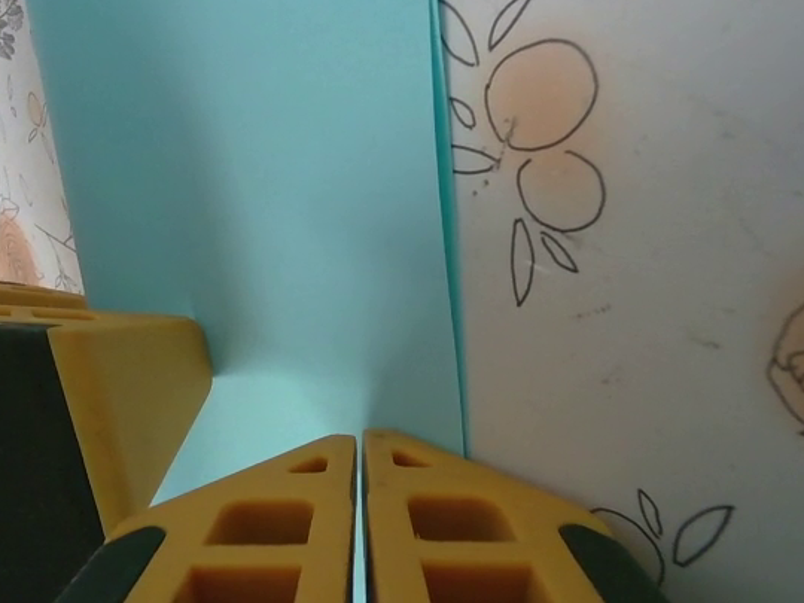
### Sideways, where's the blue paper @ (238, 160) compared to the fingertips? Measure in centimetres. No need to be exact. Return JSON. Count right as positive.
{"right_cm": -2}

